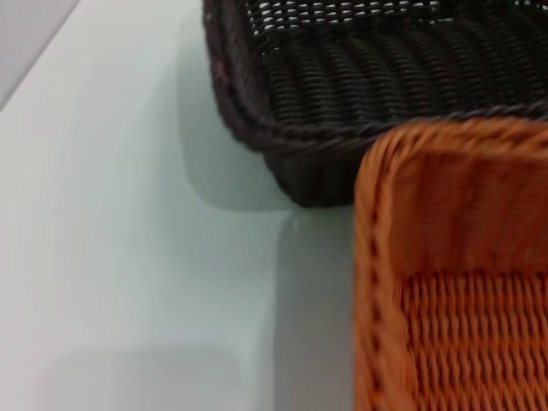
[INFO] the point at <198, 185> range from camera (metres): 0.418
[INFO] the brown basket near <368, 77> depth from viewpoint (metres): 0.448
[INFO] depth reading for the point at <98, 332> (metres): 0.358
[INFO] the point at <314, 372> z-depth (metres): 0.343
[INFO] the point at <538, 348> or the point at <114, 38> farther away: point at <114, 38>
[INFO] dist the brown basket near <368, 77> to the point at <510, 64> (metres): 0.128
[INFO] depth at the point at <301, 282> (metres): 0.375
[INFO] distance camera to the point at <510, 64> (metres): 0.461
